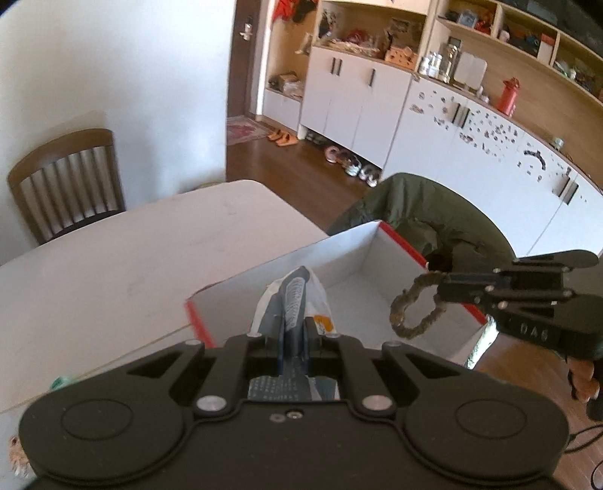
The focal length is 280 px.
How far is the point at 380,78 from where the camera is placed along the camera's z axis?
1.660 meters

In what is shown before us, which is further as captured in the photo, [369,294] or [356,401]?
[369,294]

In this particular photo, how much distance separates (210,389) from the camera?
6.5cm

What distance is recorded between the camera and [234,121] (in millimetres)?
2742

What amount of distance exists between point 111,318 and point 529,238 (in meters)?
1.967

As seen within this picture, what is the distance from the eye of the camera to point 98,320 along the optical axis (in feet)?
1.056

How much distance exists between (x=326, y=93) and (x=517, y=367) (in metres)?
2.437

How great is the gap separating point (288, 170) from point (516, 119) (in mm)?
1771

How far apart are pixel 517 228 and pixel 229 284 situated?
1.801 m

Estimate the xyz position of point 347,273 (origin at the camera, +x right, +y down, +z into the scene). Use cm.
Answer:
(7.7, 2.5, 43.4)

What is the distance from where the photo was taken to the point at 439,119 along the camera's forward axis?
4.884 feet

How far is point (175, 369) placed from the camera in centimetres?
7.3

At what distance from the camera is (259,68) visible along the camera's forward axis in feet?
7.978

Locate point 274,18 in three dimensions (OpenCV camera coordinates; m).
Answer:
(-0.234, -2.368, 2.034)

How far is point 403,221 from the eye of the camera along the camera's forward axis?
29.13 inches

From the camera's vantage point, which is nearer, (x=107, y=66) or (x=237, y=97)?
(x=107, y=66)

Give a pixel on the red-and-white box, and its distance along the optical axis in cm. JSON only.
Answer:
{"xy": [361, 260], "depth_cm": 43.4}

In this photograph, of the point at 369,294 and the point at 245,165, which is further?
the point at 245,165
